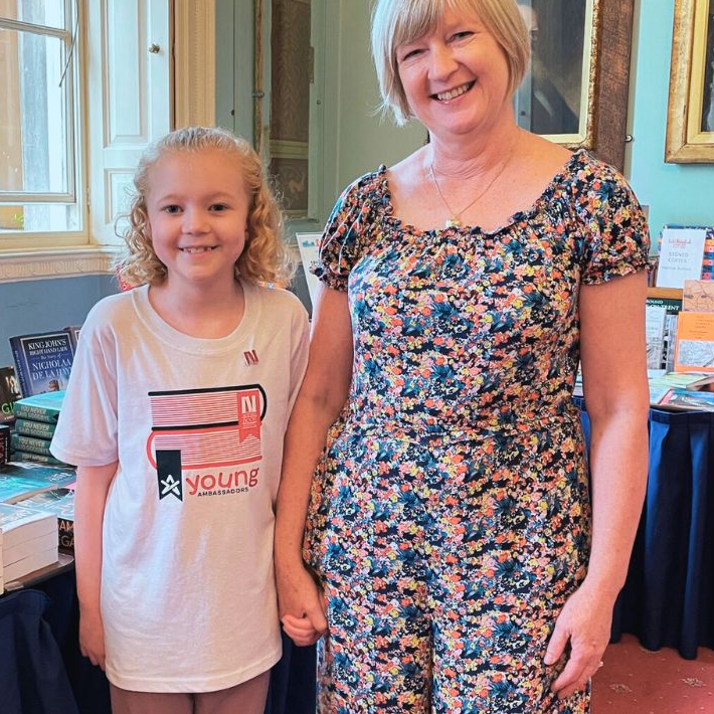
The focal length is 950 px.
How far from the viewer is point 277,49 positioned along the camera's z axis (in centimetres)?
374

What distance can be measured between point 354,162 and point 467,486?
3270mm

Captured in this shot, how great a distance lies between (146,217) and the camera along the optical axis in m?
1.32

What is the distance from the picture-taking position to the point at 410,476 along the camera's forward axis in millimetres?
1135

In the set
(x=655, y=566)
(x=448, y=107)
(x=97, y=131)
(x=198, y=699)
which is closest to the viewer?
(x=448, y=107)

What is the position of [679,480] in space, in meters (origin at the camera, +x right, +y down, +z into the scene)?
(0.89, 0.34, 2.73)

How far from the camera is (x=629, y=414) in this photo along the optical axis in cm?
114

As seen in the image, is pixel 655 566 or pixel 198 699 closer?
pixel 198 699

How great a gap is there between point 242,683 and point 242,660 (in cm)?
5

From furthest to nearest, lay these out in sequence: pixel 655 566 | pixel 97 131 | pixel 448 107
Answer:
pixel 97 131, pixel 655 566, pixel 448 107

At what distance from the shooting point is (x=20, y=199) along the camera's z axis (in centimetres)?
312

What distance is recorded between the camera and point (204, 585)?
1265mm

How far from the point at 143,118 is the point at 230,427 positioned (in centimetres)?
221

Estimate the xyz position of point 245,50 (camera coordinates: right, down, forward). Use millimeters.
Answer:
(-423, -1168, 3580)

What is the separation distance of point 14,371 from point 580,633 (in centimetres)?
130

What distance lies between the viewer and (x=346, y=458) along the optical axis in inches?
47.4

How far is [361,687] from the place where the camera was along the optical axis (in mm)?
1179

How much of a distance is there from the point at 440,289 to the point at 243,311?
13.9 inches

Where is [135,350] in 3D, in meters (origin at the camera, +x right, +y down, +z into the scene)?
(-0.30, -0.01, 1.27)

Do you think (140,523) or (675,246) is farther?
(675,246)

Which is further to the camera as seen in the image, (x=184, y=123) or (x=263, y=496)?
(x=184, y=123)

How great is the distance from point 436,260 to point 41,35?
2583 millimetres

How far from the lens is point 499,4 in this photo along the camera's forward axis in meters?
1.08
